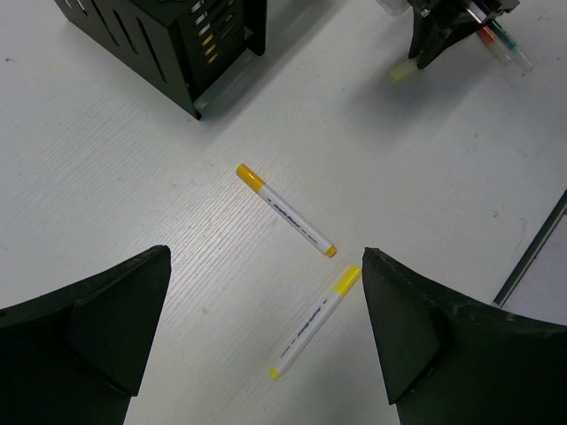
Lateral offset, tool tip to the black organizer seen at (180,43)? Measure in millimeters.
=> 69 millimeters left
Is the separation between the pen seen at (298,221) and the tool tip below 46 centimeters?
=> yes
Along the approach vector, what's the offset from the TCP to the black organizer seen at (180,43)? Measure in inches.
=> about 7.3 inches
